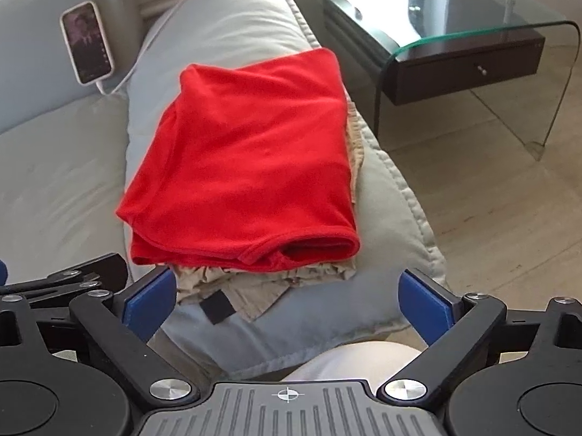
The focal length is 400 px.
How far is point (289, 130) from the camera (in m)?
0.374
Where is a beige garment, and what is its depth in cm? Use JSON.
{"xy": [252, 294], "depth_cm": 34.7}
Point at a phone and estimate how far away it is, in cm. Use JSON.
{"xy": [83, 26], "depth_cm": 66.1}
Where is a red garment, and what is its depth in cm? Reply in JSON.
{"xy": [243, 176], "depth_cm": 34.7}
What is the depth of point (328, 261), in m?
0.318
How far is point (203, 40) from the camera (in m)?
0.597
